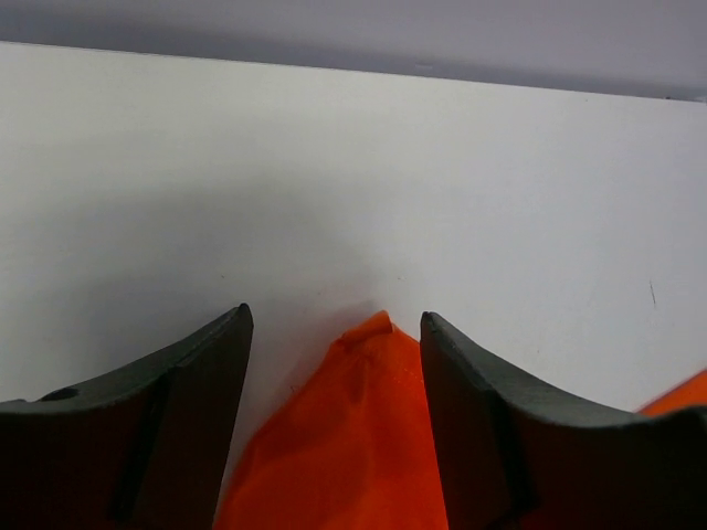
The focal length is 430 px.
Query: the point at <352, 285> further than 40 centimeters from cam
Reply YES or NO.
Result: NO
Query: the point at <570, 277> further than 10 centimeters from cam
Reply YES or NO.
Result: YES
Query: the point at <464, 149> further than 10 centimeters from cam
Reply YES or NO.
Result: YES
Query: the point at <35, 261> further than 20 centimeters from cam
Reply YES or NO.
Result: NO
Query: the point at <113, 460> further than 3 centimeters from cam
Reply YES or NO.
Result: YES
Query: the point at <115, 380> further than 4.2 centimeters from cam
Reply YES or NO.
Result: YES
